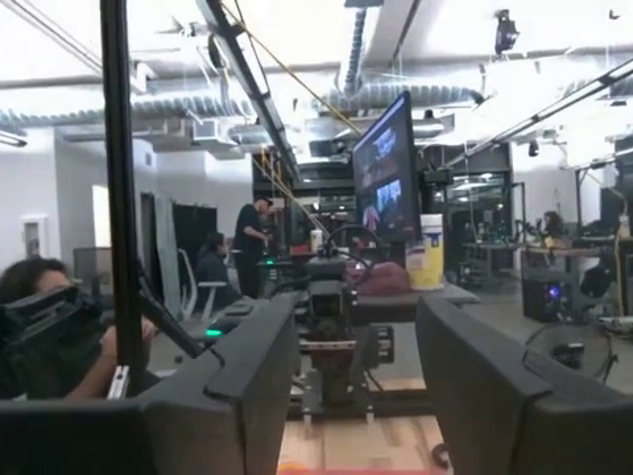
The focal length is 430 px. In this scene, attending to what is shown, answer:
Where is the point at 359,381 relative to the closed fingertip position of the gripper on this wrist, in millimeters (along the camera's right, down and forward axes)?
(66, 241, 657)

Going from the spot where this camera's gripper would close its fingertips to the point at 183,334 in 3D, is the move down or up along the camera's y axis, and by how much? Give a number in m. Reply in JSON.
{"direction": "down", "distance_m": 0.154}

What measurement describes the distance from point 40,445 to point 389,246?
125.6 centimetres

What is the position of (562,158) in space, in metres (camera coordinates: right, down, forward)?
(2.835, -0.905, 4.876)

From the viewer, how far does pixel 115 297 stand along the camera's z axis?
0.743 meters

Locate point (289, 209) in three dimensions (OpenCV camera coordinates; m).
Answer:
(-0.285, -0.300, 4.526)

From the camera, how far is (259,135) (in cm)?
519.8

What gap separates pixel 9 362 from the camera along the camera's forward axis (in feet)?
2.514

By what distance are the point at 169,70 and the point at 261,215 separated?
1.908 m

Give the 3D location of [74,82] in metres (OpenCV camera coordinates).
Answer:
(-2.584, -1.656, 4.550)

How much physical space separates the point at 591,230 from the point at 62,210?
5884 mm

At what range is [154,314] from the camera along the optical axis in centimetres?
75.3

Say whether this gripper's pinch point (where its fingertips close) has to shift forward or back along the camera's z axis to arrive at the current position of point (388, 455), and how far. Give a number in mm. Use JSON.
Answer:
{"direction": "forward", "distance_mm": 502}

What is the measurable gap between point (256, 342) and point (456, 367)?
1.51 inches

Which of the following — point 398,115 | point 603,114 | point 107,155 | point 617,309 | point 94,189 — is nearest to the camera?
point 107,155

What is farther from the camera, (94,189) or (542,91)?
(94,189)

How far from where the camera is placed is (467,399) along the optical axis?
78 millimetres

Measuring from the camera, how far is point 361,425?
2.324ft

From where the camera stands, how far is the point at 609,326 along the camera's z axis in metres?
3.824

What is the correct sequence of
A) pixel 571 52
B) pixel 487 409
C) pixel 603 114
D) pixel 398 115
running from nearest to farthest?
pixel 487 409 → pixel 398 115 → pixel 571 52 → pixel 603 114

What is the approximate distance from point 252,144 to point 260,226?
1.348 metres

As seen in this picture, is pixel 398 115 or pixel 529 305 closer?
pixel 398 115

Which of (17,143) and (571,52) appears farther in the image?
(17,143)

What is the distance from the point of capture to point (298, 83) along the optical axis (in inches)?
187.20

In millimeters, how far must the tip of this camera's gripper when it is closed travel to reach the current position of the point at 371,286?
1078

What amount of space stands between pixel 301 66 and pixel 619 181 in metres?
3.739

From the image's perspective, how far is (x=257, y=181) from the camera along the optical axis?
16.522ft
